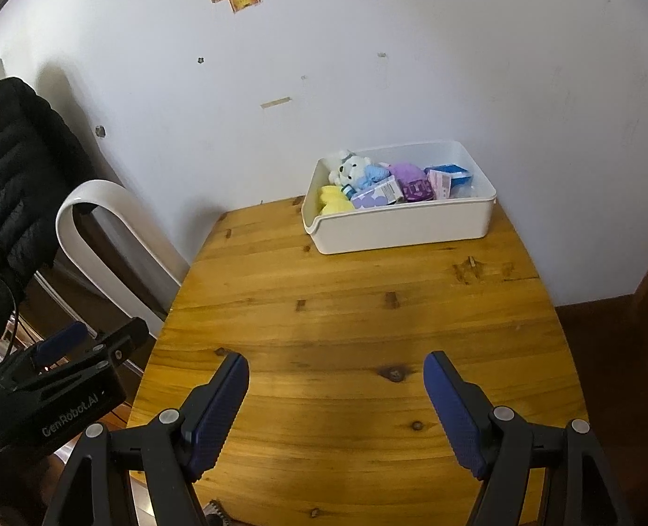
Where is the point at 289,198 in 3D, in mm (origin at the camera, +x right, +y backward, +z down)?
(-86, -702, -161)

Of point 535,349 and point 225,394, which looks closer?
point 225,394

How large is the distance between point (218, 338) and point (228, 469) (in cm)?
21.4

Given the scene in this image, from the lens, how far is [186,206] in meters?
0.752

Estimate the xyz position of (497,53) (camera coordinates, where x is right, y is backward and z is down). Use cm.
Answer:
(33.1, -37.7, -41.8)

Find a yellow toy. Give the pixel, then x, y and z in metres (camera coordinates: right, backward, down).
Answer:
(334, 198), at (0.019, -0.545, -0.125)

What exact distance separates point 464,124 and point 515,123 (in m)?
0.124

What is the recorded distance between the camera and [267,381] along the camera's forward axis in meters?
0.354

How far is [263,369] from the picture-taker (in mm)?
371

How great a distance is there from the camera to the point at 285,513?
217mm

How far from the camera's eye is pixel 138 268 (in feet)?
2.667

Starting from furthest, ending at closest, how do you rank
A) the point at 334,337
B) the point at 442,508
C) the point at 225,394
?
1. the point at 334,337
2. the point at 442,508
3. the point at 225,394

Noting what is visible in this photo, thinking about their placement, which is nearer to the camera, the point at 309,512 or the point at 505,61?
the point at 309,512

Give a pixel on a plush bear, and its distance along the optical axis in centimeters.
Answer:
[357,169], 53.1 centimeters

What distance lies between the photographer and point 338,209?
0.524 m

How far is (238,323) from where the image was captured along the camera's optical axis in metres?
0.448

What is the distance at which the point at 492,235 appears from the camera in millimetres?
439

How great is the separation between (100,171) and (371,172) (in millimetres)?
811

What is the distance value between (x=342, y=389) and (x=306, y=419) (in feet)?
0.184
